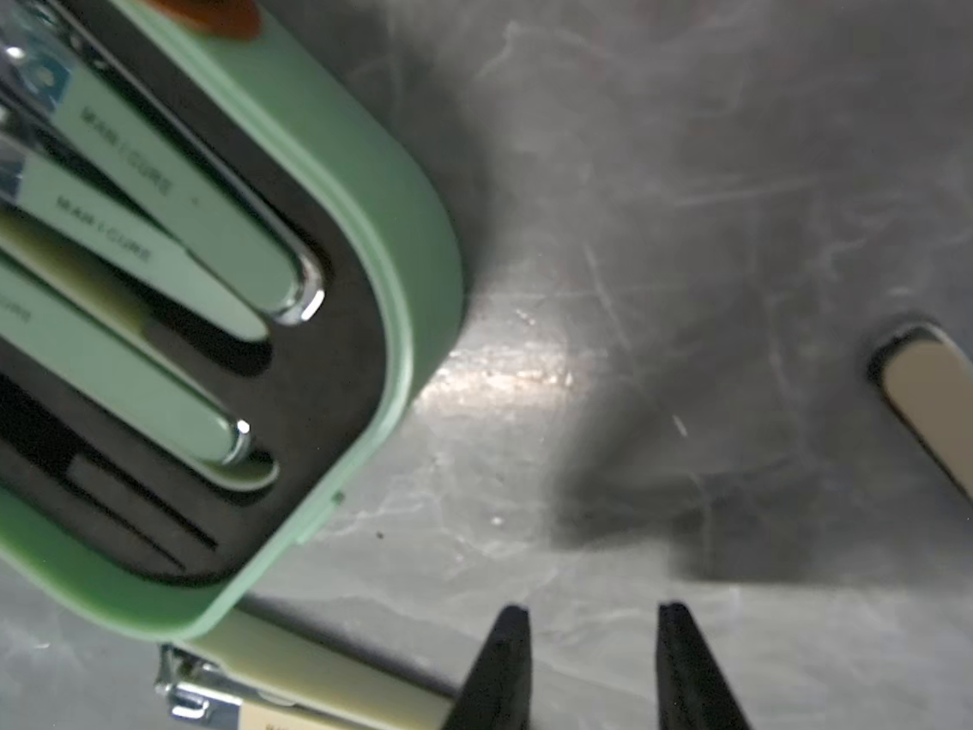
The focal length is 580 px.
### lateral/vertical alignment correction for the smallest clipper at (942, 398)
[A] 54 mm left; 40 mm down
[B] 54 mm right; 40 mm up
[C] 54 mm left; 40 mm up
[D] 54 mm right; 40 mm down
B

### If we only count the gripper's forward direction, how far is the smallest clipper at (942, 398) from the fingertips?
8 mm.

